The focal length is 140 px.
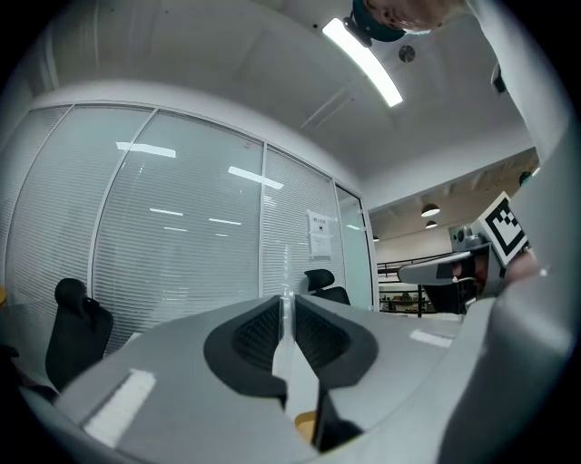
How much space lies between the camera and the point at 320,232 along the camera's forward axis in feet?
4.763

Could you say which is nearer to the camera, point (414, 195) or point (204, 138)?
point (204, 138)

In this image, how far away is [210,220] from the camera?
2.710ft

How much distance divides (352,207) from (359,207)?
355 mm

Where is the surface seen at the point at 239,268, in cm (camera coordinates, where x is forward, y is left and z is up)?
(87.0, 32.8, -26.2)

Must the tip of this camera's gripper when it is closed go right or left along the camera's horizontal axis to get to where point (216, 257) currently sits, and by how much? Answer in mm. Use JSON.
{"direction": "left", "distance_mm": 460}

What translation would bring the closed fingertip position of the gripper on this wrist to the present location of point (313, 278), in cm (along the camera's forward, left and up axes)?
(96.8, -20.0, -35.0)

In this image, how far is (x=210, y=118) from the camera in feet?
3.104

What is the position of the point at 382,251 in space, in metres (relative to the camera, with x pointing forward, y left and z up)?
(5.346, -4.183, -0.970)

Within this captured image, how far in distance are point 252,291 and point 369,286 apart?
6.750 feet

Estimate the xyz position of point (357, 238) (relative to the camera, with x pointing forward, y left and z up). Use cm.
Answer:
(205.9, -110.5, -14.6)

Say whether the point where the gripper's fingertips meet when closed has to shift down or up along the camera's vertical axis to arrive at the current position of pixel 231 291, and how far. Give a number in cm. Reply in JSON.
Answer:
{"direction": "down", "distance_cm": 34.5}

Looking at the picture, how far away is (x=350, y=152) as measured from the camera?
9.256ft

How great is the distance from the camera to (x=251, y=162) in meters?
1.131

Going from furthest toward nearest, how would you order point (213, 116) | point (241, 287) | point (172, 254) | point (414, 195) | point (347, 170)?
1. point (347, 170)
2. point (414, 195)
3. point (213, 116)
4. point (241, 287)
5. point (172, 254)

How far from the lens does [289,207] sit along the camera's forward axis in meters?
1.280

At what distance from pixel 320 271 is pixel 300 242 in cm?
32.3

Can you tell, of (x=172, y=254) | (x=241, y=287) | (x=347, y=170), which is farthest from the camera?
(x=347, y=170)

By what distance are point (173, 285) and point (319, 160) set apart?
2.152 m

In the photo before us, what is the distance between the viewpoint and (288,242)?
1170 millimetres

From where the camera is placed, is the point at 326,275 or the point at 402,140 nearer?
the point at 326,275

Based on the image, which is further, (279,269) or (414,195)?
(414,195)

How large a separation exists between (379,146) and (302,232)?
113.25 inches

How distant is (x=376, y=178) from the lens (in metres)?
2.440

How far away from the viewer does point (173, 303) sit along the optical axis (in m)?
0.582

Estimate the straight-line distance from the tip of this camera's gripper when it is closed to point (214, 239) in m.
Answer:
0.857

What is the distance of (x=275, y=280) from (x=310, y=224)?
0.675m
